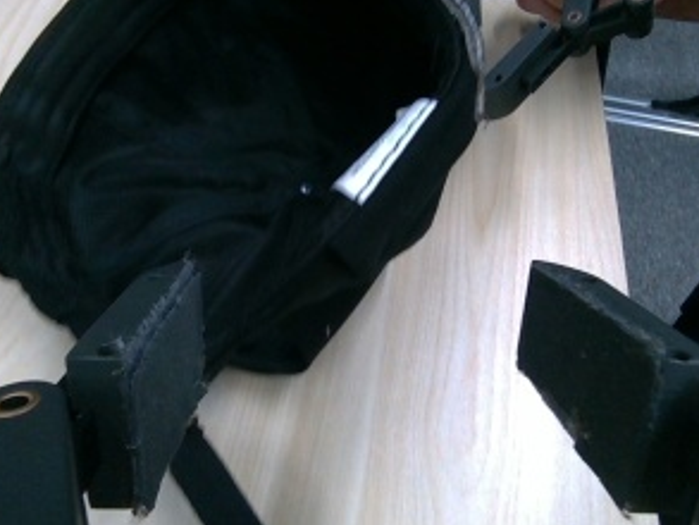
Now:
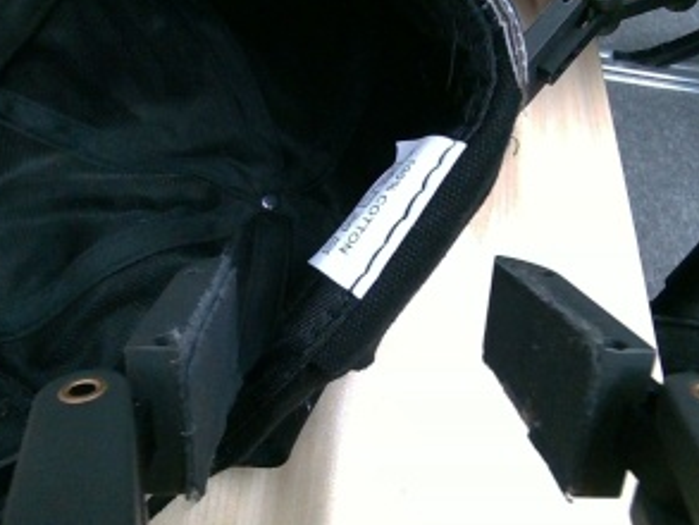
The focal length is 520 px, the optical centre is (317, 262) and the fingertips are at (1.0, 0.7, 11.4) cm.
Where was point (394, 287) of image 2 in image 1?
[387, 198]
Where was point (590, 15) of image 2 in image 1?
[563, 40]
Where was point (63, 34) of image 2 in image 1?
[155, 50]
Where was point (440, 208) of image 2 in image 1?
[421, 143]
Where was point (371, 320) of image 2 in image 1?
[373, 223]
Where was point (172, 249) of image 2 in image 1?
[227, 218]
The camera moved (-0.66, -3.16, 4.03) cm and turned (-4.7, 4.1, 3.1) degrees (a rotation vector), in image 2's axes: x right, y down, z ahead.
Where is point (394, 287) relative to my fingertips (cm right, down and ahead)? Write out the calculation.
Same point in image 1: (387, 198)
Lens distortion: small
Without the rotation = (387, 198) rotated by (4.7, -4.1, -3.1) degrees = (345, 152)
Disparity in y = 152 - 287 = -135 px
Pixels from centre = 152 - 262 = -110 px
Depth = (focal length * move down - pixels from centre * move ahead) / disparity = (520 * (-3.16) - (-110) * 4.03) / (-135) = (-1643.2 - (-443.3)) / (-135) = -1199.9 / (-135) = 8.9 cm
Right of the camera = (x - centre x) * depth / focal length = (394 - 317) * 8.9 / 520 = 1.3 cm
Down from the camera = (y - centre y) * depth / focal length = (287 - 262) * 8.9 / 520 = 0.4 cm
Offset = (right, down, depth) - fingertips = (1.3, 0.4, 8.9) - (1.0, 0.7, 11.4) = (0.3, -0.3, -2.5) cm
Would closing now pinch that exact spot? maybe
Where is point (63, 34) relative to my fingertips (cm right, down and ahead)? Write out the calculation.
Same point in image 1: (155, 50)
Lens distortion: small
Without the rotation = (155, 50) rotated by (4.7, -4.1, -3.1) degrees = (93, 3)
Disparity in y = 3 - 34 = -31 px
Pixels from centre = 3 - 262 = -259 px
Depth = (focal length * move down - pixels from centre * move ahead) / disparity = (520 * (-3.16) - (-259) * 4.03) / (-31) = (-1643.2 - (-1043.77)) / (-31) = -599.43 / (-31) = 19.3 cm
Right of the camera ~ -9.6 cm
Down from the camera ~ -8.6 cm
Offset = (right, down, depth) - fingertips = (-9.6, -8.6, 19.3) - (1.0, 0.7, 11.4) = (-10.6, -9.3, 7.9) cm
Would closing now pinch that exact spot? no
